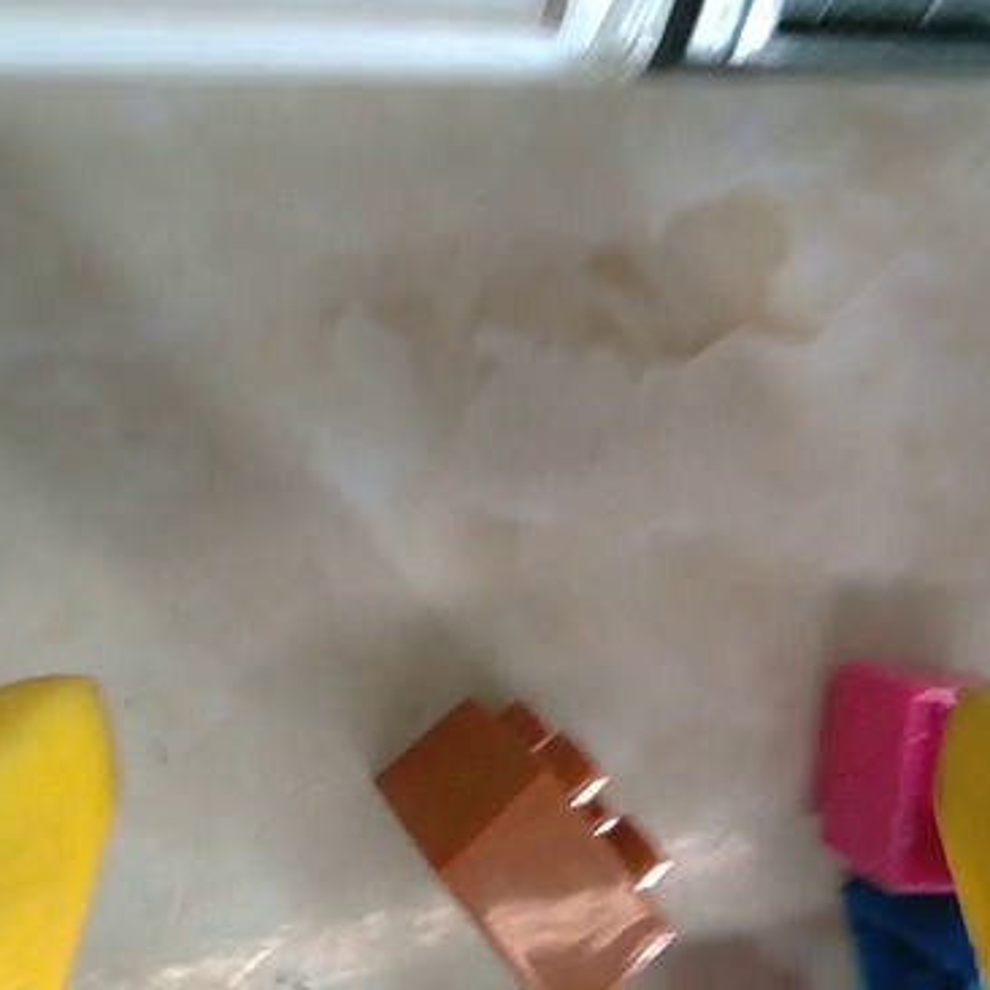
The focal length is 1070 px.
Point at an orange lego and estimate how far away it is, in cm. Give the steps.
Position in the image: (496, 793)
Opposite edges: (465, 905), (598, 798)
Apparent span = √((598 - 465)² + (905 - 798)²) = 171 px
True span ≈ 2.2 cm
Depth = focal length · true span / apparent span = 1070 · 2.2 / 171 = 13.8 cm
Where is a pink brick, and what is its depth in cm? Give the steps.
Position in the image: (888, 712)
Opposite edges: (876, 885), (905, 668)
Apparent span = √((905 - 876)² + (885 - 668)²) = 219 px
True span ≈ 3.4 cm
Depth = focal length · true span / apparent span = 1070 · 3.4 / 219 = 16.6 cm
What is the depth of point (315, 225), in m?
0.158
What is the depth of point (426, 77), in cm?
16.5
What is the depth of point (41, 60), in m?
0.120
